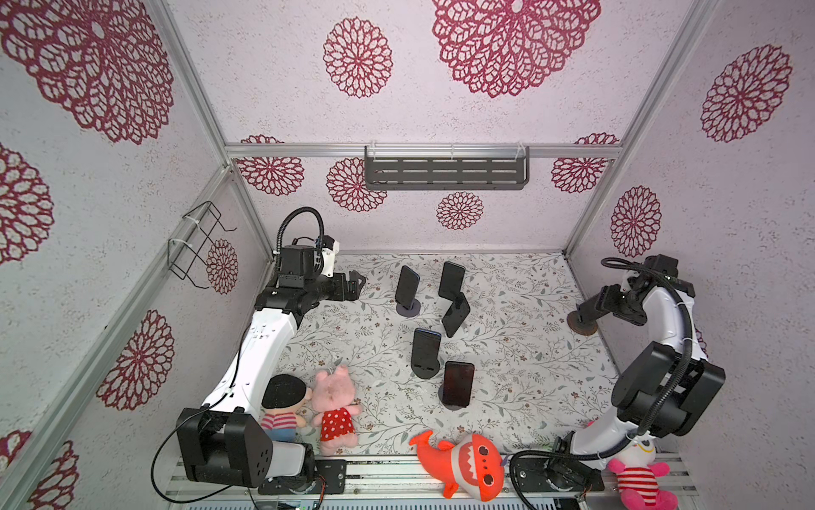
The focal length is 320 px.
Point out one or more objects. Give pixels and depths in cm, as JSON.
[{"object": "black phone reddish screen", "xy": [458, 380], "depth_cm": 78.8}, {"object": "black slab phone stand", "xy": [423, 364], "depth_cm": 88.9}, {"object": "pink pig plush toy", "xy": [333, 389], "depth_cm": 81.7}, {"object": "dark round phone stand", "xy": [453, 407], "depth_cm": 84.6}]
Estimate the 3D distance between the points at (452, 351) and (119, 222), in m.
0.854
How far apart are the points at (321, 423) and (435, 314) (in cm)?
47.7
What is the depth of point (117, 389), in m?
0.617
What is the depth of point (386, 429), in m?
0.829
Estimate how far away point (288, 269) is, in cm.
60.3
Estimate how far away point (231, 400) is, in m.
0.424
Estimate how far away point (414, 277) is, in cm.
92.9
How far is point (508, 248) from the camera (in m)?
1.280
